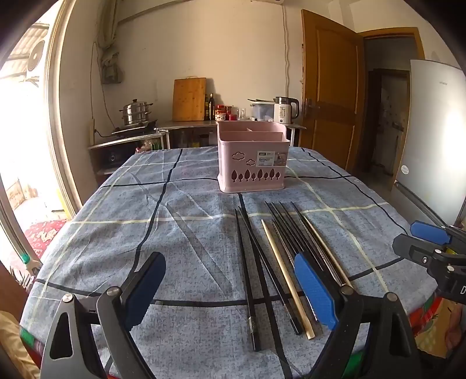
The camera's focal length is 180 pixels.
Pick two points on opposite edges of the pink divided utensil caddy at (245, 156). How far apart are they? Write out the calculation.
Real span ≈ 14.4 cm
Edges: (218, 157), (287, 156)
Span in pixels = sqrt((287 - 218)^2 + (157 - 156)^2) = 69 px
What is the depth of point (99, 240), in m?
0.239
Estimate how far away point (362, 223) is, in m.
0.279
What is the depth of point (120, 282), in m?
0.177
